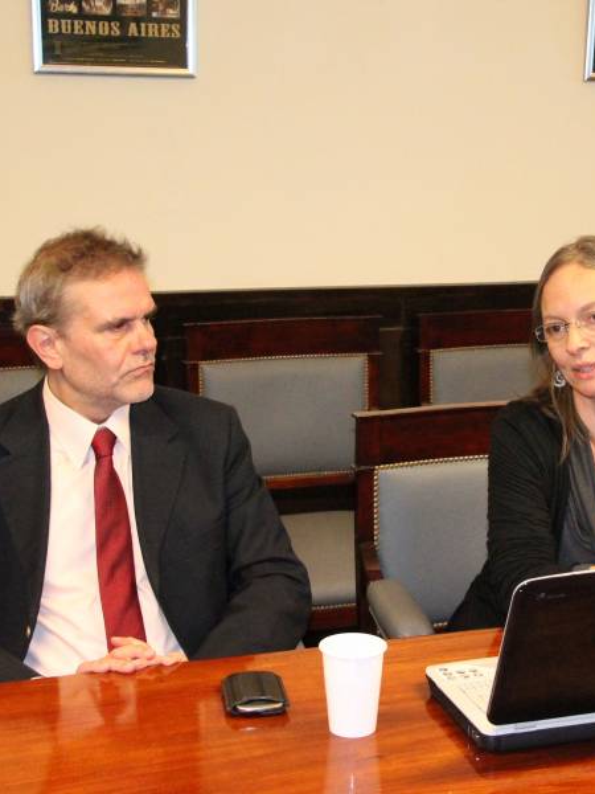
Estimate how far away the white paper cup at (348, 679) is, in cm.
151.5
